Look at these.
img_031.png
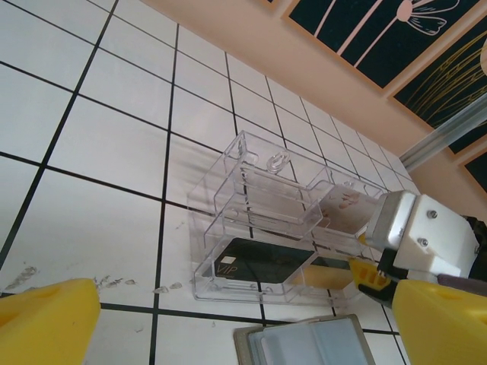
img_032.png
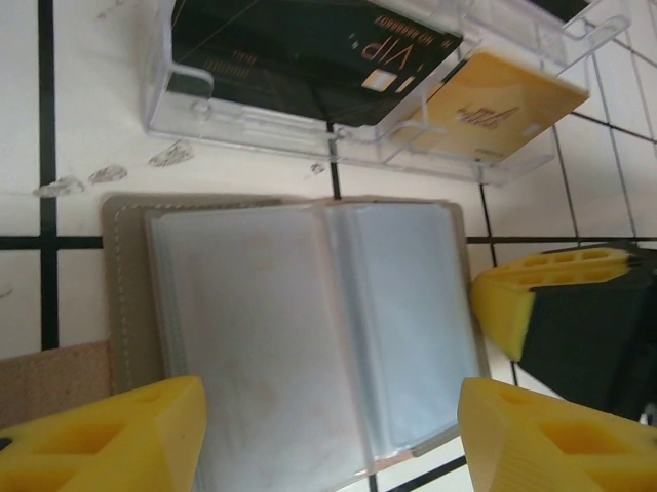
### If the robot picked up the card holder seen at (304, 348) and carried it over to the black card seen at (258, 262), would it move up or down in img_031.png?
up

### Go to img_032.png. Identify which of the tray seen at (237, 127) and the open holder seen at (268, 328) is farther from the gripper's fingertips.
tray

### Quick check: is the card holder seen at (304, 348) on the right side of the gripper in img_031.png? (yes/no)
Yes

